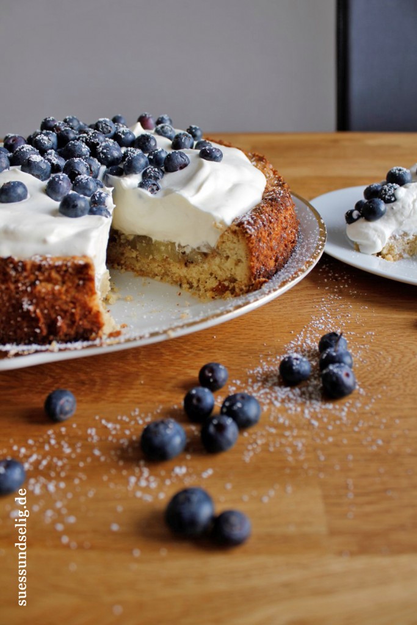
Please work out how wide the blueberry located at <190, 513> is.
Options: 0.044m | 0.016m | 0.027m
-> 0.016m
